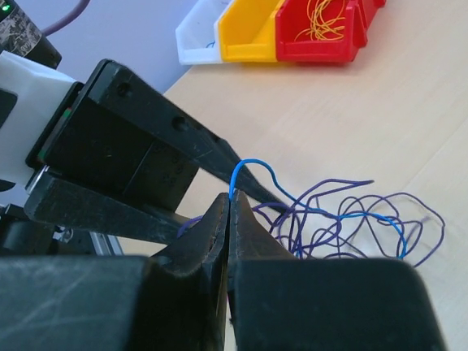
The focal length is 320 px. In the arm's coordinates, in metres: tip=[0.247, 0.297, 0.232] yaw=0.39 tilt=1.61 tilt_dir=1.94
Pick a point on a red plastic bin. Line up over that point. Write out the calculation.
Red plastic bin: pixel (296, 48)
Where the gripper would land: (345, 318)
Gap right in the picture ≈ 0.024 m (as if seen from straight overhead; perspective puts the point's pixel left of the landing spot)
Gap up in the picture ≈ 0.352 m
Picture right, in the arm's axes = (cos(yaw), sin(yaw)) = (cos(0.39), sin(0.39)) = (0.925, 0.380)
Picture up, in the arm's axes = (-sin(yaw), cos(yaw)) = (-0.380, 0.925)
Move = gap right × picture right + gap up × picture up = 0.024 × (0.925, 0.380) + 0.352 × (-0.380, 0.925) = (-0.112, 0.335) m
New position = tip + move = (0.247, 0.297) + (-0.112, 0.335) = (0.135, 0.632) m
Length of the move = √((-0.112)² + 0.335²) = 0.353 m
Lined up before moving (within 0.02 m)? 0.353 ≥ 0.02, so no
